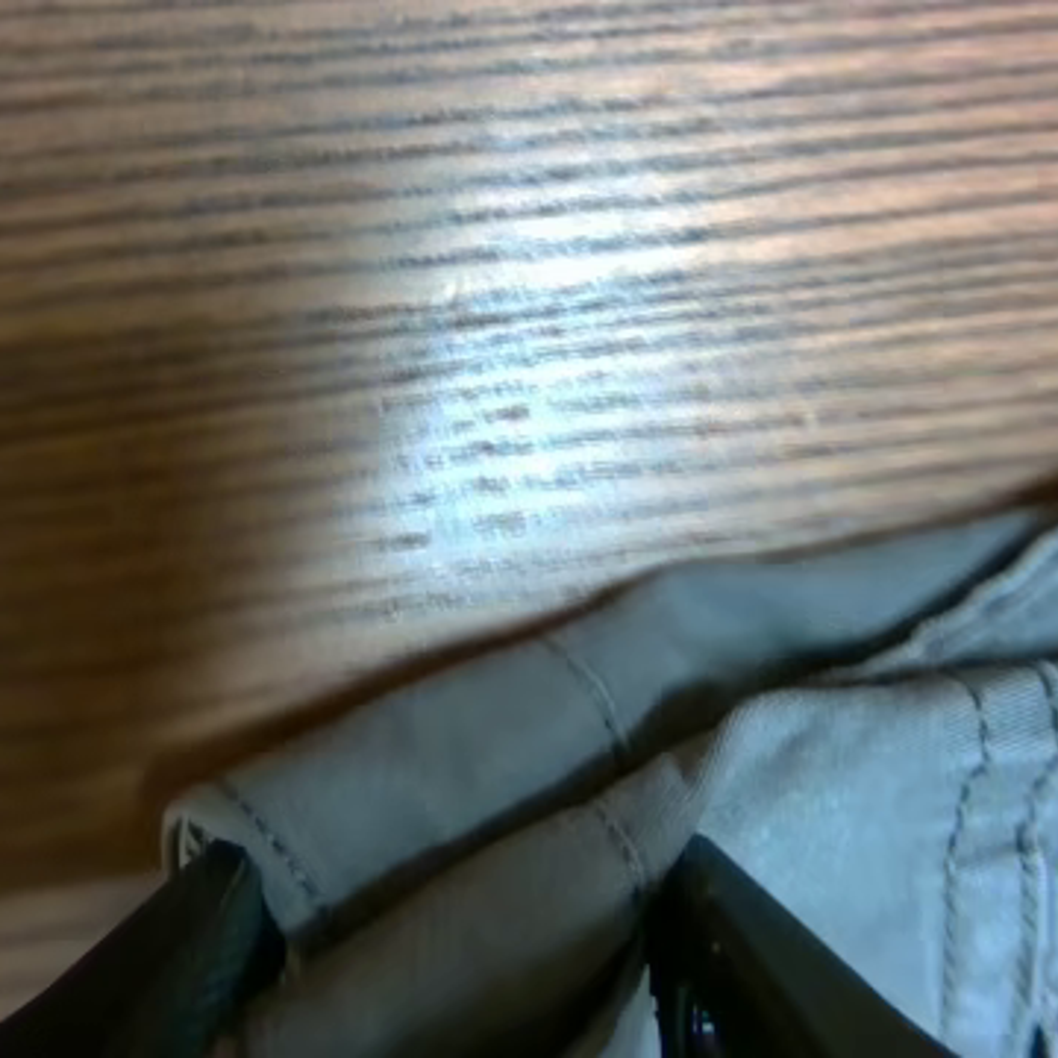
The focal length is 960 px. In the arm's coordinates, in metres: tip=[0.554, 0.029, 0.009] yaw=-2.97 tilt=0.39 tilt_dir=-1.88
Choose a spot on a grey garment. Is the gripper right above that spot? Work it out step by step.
Grey garment: pixel (1033, 736)
Spot straight below the gripper: (467, 869)
Offset right in the image ≈ 0.067 m
Offset up in the image ≈ 0.009 m
Image right, in the arm's axes = (cos(yaw), sin(yaw)) = (cos(-2.97), sin(-2.97)) = (-0.985, -0.171)
Image up, in the arm's axes = (-sin(yaw), cos(yaw)) = (0.171, -0.985)
Move = offset right * image right + offset up * image up = 0.067 * (-0.985, -0.171) + 0.009 * (0.171, -0.985) = (-0.064, -0.020) m
Goal = tip + move = (0.554, 0.029) + (-0.064, -0.020) = (0.490, 0.009) m
Distance to move = sqrt((-0.064)^2 + (-0.020)^2) = 0.067 m
Lined up (within 0.02 m)? 0.067 >= 0.02, so no
